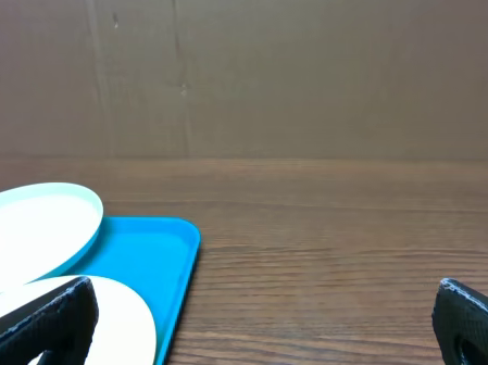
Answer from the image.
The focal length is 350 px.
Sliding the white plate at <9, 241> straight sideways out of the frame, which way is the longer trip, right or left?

right

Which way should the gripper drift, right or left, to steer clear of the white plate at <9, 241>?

right

